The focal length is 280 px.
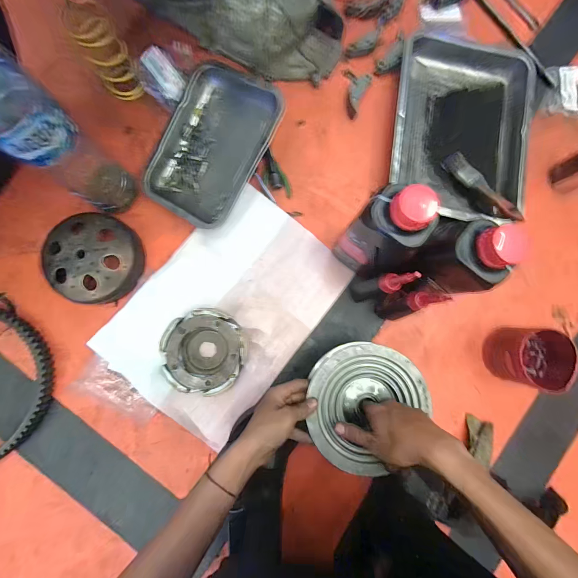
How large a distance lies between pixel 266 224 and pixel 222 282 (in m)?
0.13

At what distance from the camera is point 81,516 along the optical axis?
475mm

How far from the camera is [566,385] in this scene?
433 millimetres

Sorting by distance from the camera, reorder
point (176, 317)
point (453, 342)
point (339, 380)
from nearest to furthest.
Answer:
point (339, 380), point (176, 317), point (453, 342)

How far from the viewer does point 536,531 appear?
10.24 inches

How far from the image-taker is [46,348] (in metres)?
0.48

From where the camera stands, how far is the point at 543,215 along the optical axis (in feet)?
1.76

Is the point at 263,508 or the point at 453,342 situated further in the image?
the point at 453,342

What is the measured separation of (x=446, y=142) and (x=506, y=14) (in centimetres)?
34.0

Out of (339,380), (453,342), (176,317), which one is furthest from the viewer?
(453,342)

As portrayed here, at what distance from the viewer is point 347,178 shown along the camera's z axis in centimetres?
54.3

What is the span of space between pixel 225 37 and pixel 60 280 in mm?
536

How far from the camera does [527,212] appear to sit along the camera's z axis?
53.9 centimetres

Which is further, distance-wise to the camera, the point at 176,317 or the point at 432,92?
the point at 432,92

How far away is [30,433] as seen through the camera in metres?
0.47

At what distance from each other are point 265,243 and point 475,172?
0.42 meters

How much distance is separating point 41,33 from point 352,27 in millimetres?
581

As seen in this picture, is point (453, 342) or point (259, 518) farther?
point (453, 342)

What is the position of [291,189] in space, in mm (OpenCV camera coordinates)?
(6, -192, 539)

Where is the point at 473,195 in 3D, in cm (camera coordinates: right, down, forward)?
(34.8, -17.7, 52.4)

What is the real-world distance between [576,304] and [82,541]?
0.99 meters

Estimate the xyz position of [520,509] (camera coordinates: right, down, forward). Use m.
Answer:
(0.224, 0.215, 0.270)

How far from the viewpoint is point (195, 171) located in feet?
1.68
